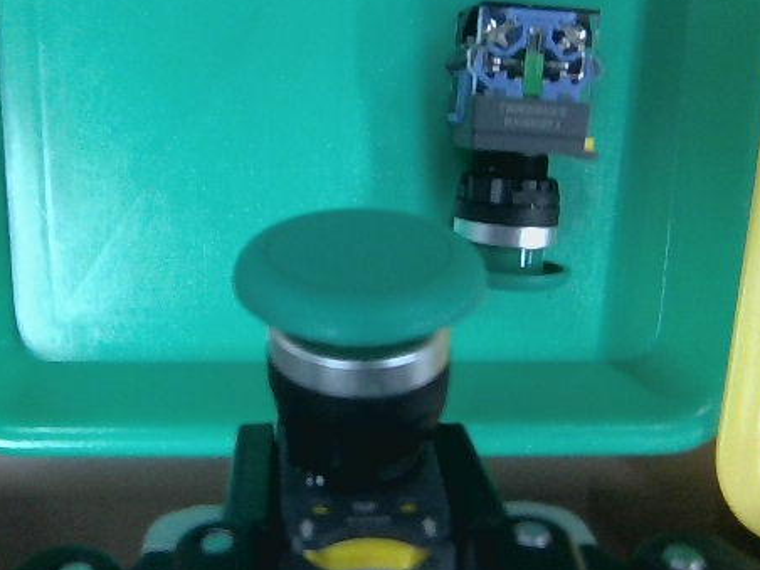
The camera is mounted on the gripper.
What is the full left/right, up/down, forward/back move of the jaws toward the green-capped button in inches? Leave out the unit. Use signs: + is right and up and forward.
[-0.2, 1.9, -1.2]
